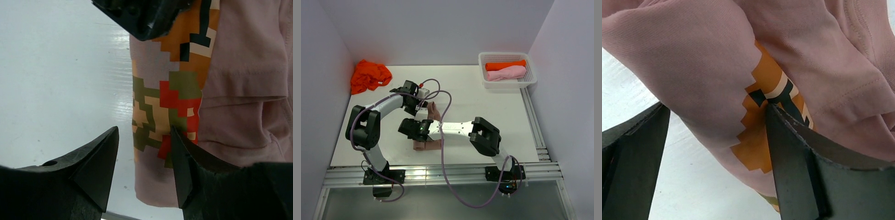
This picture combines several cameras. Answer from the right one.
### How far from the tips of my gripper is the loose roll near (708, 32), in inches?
I estimate 1.9 inches.

